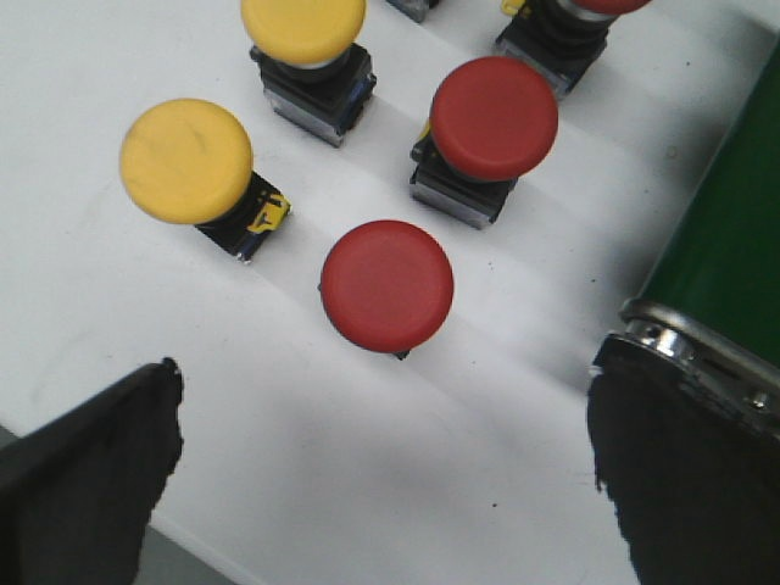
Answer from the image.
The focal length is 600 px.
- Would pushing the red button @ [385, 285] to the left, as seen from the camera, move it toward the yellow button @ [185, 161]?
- yes
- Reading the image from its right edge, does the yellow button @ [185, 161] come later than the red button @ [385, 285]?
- yes
